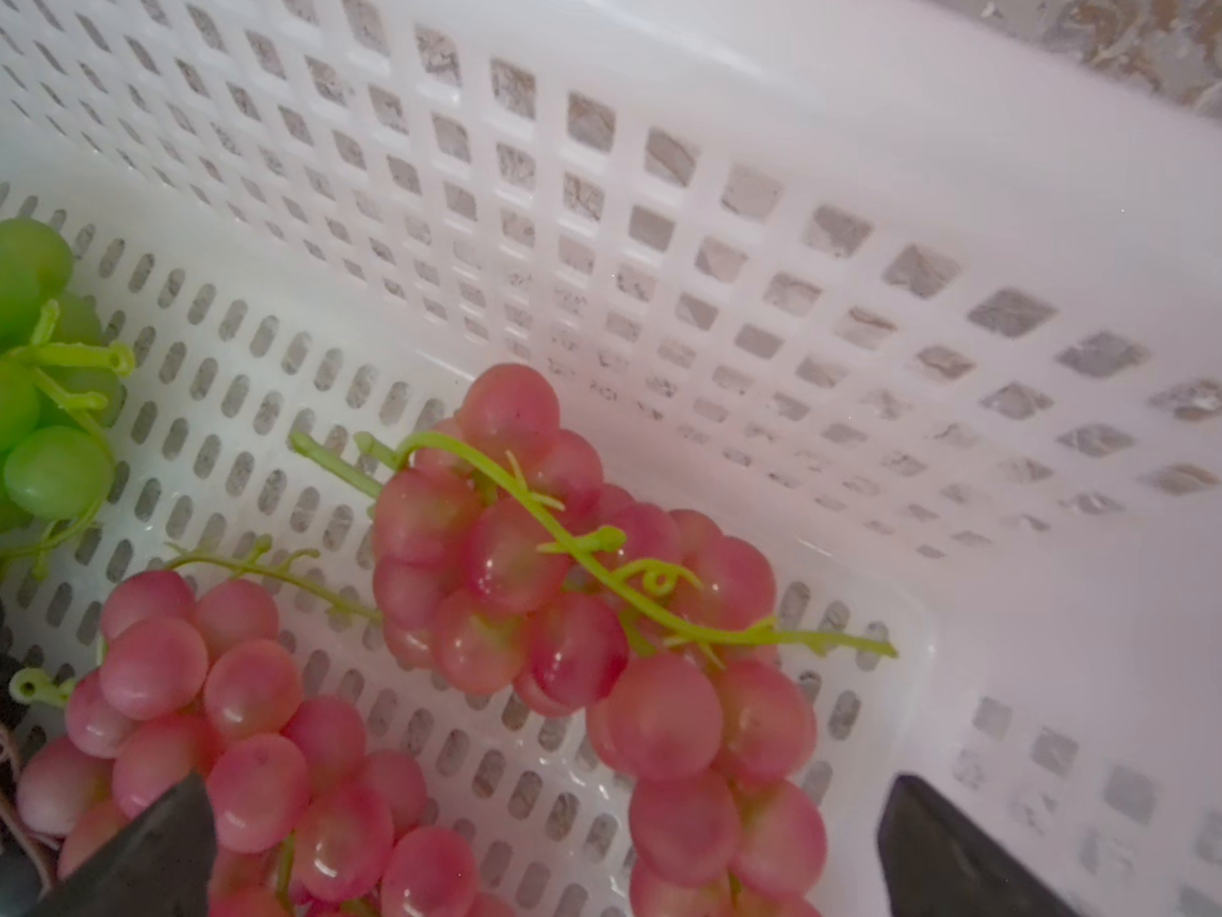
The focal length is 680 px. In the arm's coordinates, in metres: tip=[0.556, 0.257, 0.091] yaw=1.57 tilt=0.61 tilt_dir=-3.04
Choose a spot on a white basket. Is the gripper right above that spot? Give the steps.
White basket: pixel (1076, 382)
Where the gripper would land: (558, 705)
Offset right in the image: about 0.065 m
Offset up in the image: about 0.054 m
Image right, in the arm's axes = (cos(yaw), sin(yaw)) = (cos(1.57), sin(1.57)) = (0.001, 1.000)
Image up, in the arm's axes = (-sin(yaw), cos(yaw)) = (-1.000, 0.001)
Move = offset right * image right + offset up * image up = 0.065 * (0.001, 1.000) + 0.054 * (-1.000, 0.001) = (-0.054, 0.065) m
New position = tip + move = (0.556, 0.257) + (-0.054, 0.065) = (0.502, 0.322) m
Distance to move = sqrt((-0.054)^2 + 0.065^2) = 0.085 m
Lined up (within 0.02 m)? 0.085 >= 0.02, so no
